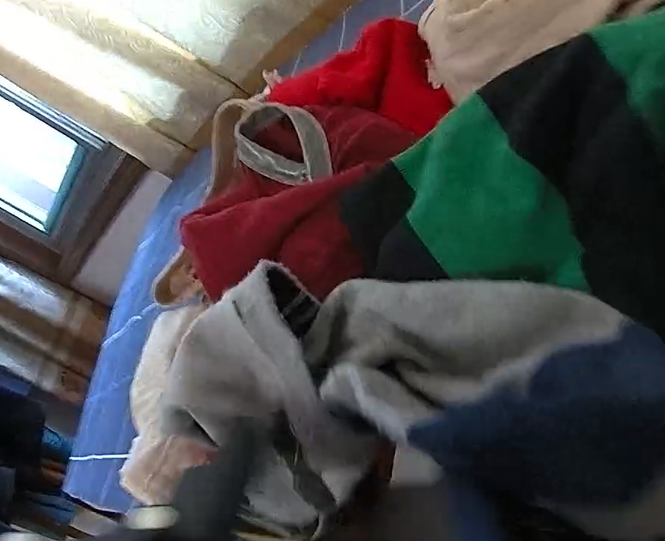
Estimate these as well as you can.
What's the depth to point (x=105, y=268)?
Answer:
1247 millimetres
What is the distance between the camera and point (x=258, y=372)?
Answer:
123 millimetres
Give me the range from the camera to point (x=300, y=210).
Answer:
169 millimetres
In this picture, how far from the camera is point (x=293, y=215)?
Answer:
170 millimetres
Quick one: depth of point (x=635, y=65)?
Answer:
89 millimetres
